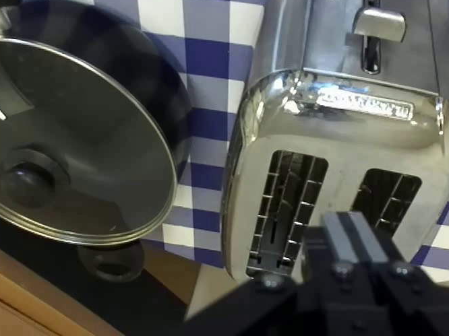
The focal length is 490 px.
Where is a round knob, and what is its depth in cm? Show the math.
Pixel: (25, 181)
Endpoints: (4, 172), (52, 197)
Apparent span = √((52 − 4)² + (197 − 172)²) = 54 px
Physical span ≈ 4.5 cm
Depth = focal length × physical span / apparent span = 490 × 4.5 / 54 = 40.8 cm
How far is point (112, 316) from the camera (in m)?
0.97
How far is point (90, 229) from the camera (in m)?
0.55
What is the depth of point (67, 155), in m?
0.53
